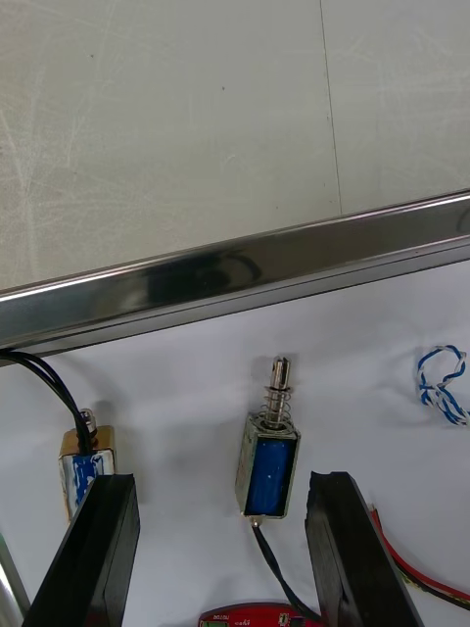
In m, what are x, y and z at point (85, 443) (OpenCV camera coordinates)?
(-0.041, 0.041, 0.112)

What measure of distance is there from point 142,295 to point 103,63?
69 millimetres

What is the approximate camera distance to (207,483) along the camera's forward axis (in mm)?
135

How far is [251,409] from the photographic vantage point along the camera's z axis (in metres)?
0.13

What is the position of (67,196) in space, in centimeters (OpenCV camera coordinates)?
(-4.6, -3.1, 11.2)

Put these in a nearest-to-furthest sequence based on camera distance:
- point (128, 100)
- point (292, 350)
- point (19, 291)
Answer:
point (19, 291), point (128, 100), point (292, 350)

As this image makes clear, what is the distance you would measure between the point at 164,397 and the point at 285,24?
119 millimetres

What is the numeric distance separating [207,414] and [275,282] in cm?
5.8

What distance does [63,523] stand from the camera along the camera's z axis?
13.0 centimetres

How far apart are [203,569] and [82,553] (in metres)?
0.08

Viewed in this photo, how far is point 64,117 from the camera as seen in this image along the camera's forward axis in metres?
0.11

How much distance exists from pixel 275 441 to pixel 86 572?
0.07m

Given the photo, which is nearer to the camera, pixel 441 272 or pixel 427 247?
pixel 427 247

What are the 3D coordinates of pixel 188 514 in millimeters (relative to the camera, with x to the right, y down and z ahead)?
(-13, 75, 136)

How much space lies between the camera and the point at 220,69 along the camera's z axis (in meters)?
0.11

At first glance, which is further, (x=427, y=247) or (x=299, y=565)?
(x=299, y=565)

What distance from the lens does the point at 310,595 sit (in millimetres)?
151

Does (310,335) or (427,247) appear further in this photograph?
(310,335)

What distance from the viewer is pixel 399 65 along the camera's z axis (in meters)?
0.12

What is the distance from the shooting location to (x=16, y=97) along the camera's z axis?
0.10 meters

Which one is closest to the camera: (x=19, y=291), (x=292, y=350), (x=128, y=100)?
(x=19, y=291)

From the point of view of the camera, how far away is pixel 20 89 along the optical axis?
10.5cm

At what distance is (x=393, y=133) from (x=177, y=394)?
0.356 feet
